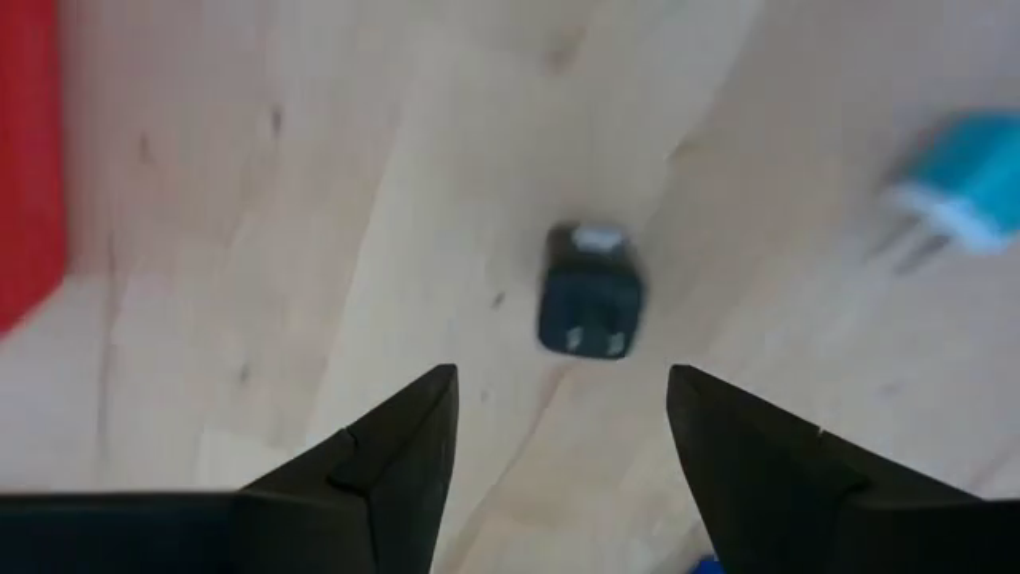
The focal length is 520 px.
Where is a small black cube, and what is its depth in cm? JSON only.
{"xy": [593, 287], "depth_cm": 16.4}
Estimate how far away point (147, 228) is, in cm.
19.6
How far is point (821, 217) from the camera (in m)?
0.185
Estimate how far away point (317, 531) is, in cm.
4.8
